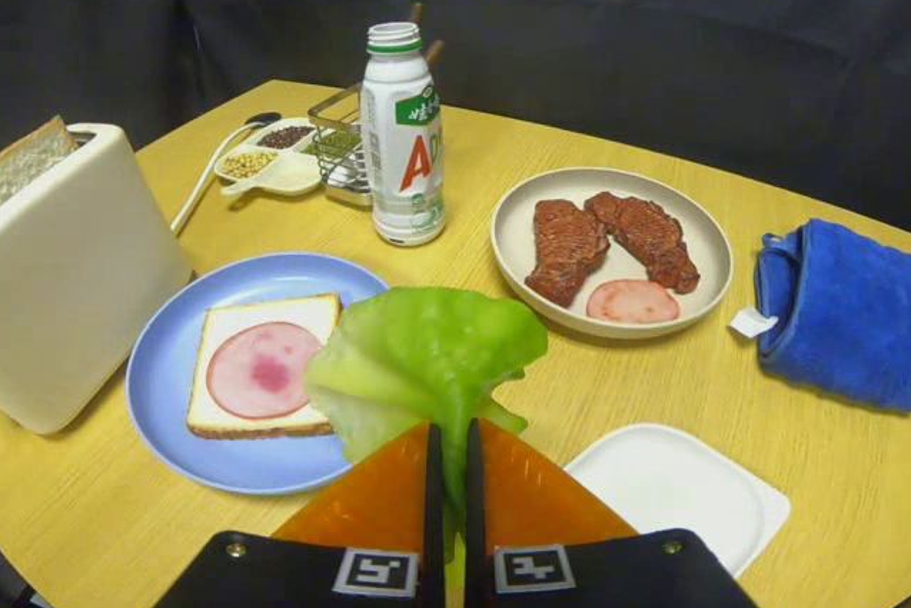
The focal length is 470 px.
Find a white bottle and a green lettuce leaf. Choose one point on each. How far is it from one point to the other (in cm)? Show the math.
White bottle: pixel (402, 138), depth ≈ 33.6 cm
Green lettuce leaf: pixel (419, 358), depth ≈ 15.5 cm
Difference in the image plane ≈ 13.6 cm
Depth difference = 33.6 − 15.5 = 18.1 cm
Straight-line distance = √(difference in the image plane² + depth difference²) = √(13.6² + 18.1²) = 22.6 cm
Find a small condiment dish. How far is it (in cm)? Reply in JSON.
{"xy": [266, 163], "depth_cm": 51.6}
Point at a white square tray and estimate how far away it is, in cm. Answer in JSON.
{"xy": [672, 489], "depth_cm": 21.0}
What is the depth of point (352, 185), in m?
0.456
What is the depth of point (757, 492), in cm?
19.4
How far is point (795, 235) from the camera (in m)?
0.341
